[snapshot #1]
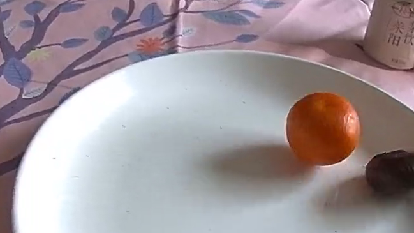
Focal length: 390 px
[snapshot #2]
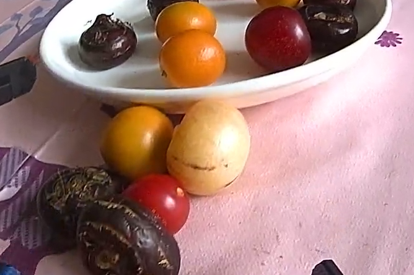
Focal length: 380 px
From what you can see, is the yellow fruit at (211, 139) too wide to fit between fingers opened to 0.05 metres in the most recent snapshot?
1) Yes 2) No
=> 2)
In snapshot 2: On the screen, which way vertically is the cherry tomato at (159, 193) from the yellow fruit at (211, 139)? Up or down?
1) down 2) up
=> 1)
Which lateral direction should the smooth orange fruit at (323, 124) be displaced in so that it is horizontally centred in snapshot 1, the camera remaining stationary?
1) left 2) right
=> 1)
